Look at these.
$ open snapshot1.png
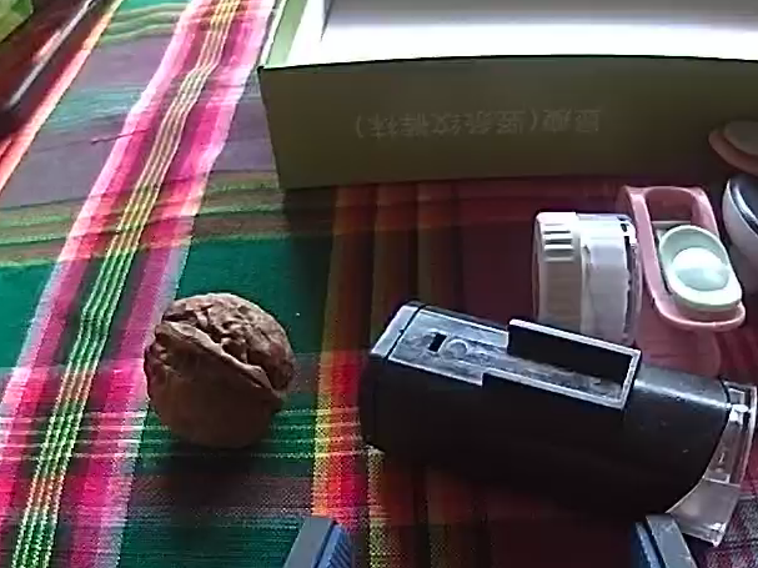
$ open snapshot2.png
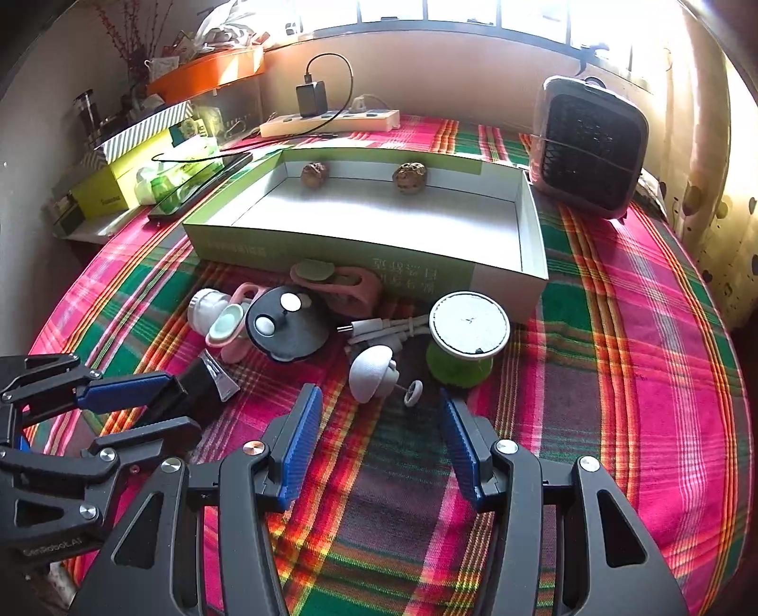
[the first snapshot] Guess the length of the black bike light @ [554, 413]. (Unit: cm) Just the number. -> 6.4
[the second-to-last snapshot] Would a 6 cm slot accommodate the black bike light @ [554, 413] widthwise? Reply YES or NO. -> YES.
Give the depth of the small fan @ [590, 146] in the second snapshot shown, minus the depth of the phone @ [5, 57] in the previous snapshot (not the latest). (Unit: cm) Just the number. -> -8.8
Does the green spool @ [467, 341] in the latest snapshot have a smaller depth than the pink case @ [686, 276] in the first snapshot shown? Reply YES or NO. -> YES.
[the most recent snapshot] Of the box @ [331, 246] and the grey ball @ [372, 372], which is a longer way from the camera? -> box
